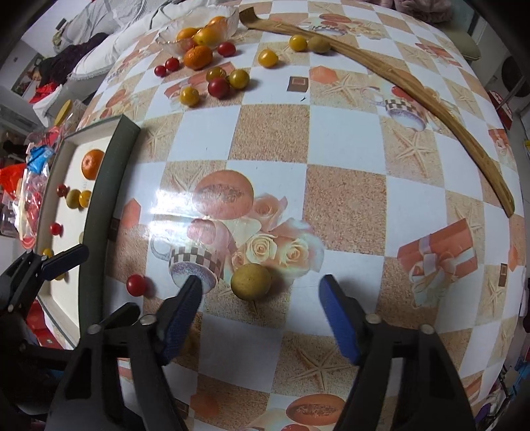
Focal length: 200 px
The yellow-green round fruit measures 0.03 m across.
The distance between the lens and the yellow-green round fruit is 0.13 m.
